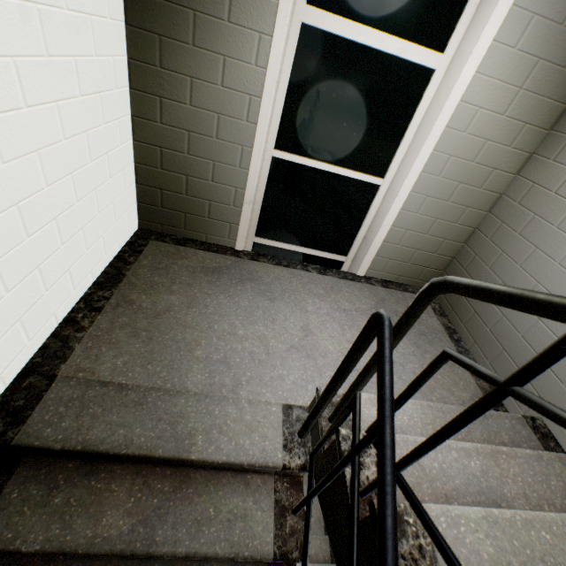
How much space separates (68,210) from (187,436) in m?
1.35

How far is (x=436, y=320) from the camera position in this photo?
2645 mm

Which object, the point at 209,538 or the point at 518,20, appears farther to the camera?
the point at 518,20

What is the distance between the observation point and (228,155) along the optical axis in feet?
7.22

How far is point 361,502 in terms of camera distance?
3.38 feet

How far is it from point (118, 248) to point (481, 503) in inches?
104

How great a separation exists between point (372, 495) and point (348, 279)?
6.41ft

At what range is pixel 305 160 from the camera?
239 cm

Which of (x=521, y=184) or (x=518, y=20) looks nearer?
(x=518, y=20)

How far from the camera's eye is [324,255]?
2.98m

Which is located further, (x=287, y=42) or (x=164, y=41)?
(x=287, y=42)

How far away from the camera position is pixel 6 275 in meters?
1.21

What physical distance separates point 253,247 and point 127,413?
1.91 meters

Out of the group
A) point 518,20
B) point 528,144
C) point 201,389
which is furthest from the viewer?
point 528,144

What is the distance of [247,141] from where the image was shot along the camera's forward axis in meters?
2.14

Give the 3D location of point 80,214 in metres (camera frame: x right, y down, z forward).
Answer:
(-1.18, -0.40, 1.65)

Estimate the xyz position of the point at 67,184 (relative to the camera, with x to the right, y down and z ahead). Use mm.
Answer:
(-1134, -519, 1490)

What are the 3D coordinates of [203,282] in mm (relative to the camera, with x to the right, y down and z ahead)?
(-626, -3, 2238)

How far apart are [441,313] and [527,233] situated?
965mm

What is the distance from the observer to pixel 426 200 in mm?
2441

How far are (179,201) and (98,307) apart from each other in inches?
43.3

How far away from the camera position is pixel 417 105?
2.16 m

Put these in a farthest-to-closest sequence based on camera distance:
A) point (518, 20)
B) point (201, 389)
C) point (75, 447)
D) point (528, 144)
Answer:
point (528, 144), point (518, 20), point (201, 389), point (75, 447)
